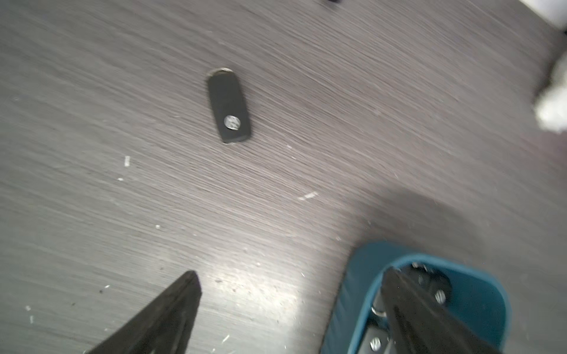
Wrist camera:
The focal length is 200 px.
Q1. Would you mind estimating how wide the car key is?
A: 3.5 cm
B: 2.3 cm
A1. A

Q2. What's the camera depth reading for the car key?
A: 30.8 cm
B: 11.9 cm
C: 19.1 cm
A2. C

